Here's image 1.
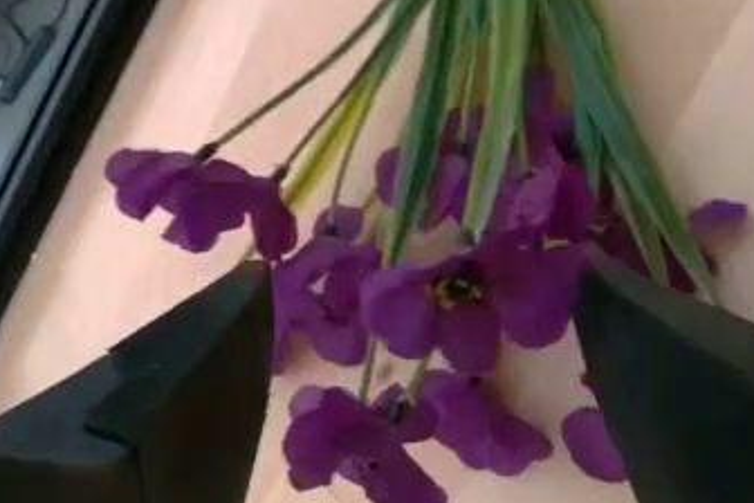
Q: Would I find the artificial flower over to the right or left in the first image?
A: Right
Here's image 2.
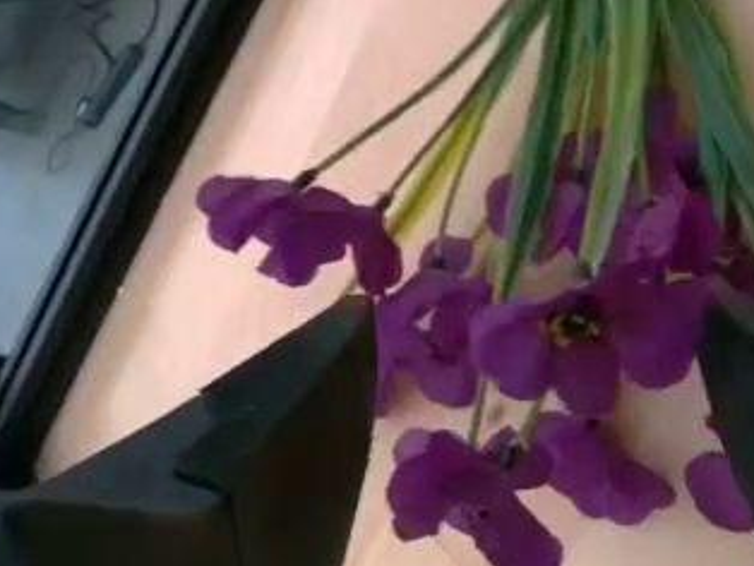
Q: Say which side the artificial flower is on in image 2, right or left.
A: Right
